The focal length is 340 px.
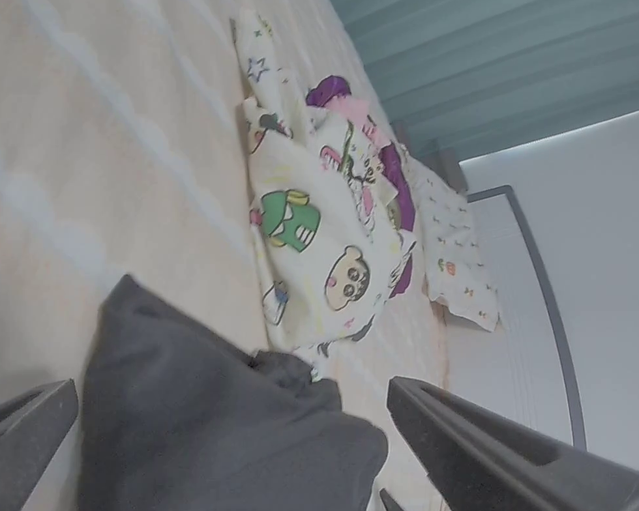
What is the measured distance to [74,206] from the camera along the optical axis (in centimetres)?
11.4

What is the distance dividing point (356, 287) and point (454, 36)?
5.188 feet

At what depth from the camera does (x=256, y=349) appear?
0.221 m

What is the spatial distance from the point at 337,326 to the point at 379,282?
64mm

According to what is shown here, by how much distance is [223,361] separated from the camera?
15.4 centimetres

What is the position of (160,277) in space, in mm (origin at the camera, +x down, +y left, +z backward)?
(12, 77, -154)

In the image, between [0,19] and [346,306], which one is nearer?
[0,19]

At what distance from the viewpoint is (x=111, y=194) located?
0.133 metres

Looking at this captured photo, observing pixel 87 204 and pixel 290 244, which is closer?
pixel 87 204

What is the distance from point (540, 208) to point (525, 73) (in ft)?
2.116

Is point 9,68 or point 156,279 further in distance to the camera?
point 156,279

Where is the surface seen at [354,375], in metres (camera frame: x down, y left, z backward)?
(0.135, -0.043, -0.383)

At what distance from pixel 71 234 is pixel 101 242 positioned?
0.050 ft

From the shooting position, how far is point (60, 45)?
0.108 m

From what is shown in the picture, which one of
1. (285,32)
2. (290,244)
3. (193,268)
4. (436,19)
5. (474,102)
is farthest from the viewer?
(474,102)

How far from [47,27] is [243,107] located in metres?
0.158

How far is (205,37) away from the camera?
223 millimetres

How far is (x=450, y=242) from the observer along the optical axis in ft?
4.008

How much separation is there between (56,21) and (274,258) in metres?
0.195

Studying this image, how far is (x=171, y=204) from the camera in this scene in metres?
0.169

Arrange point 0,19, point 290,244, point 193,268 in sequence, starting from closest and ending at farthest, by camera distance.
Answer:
point 0,19
point 193,268
point 290,244

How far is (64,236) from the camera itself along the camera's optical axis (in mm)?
108

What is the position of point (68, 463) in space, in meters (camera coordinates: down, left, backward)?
(0.083, 0.088, -0.094)
